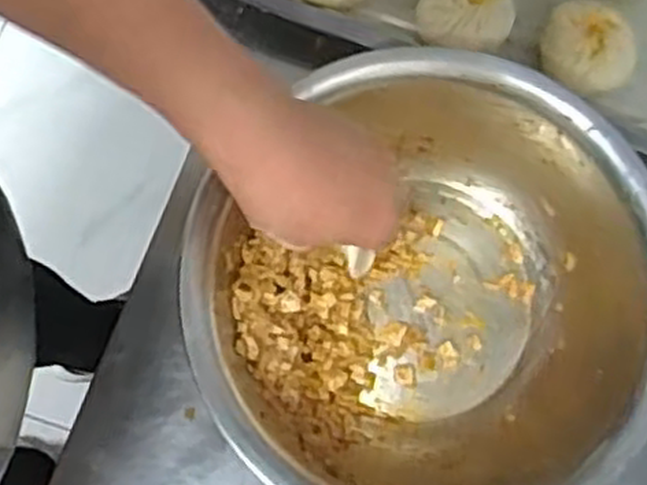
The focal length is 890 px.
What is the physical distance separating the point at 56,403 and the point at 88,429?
2.651 ft

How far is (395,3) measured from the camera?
62.9 cm

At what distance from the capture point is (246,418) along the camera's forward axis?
19.14 inches

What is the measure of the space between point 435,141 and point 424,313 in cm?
11.0

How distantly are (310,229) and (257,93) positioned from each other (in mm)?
74

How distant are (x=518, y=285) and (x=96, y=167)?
98.3 cm

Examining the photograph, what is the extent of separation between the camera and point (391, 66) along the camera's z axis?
52.0cm

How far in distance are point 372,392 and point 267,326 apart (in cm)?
8.6

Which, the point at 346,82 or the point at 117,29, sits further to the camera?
the point at 346,82

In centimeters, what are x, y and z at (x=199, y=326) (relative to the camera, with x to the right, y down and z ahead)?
(-6.9, 4.7, 49.8)

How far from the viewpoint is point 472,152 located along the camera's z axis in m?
0.568

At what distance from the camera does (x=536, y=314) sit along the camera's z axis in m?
0.577

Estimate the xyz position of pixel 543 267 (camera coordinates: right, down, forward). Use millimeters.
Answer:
(142, 16, 581)

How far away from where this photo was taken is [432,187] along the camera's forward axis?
0.593 m

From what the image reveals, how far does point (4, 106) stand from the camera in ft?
4.587

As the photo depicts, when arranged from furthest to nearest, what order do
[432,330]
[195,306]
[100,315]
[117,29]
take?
[100,315] → [432,330] → [195,306] → [117,29]

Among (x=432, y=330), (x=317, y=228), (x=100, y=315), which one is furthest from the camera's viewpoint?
(x=100, y=315)

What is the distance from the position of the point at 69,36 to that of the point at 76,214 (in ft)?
3.530

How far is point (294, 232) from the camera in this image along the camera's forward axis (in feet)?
1.426

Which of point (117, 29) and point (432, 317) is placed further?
point (432, 317)

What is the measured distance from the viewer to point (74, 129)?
1415 mm

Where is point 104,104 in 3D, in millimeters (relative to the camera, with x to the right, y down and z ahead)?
(-352, -221, 1412)

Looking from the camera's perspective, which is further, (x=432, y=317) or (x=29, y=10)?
(x=432, y=317)
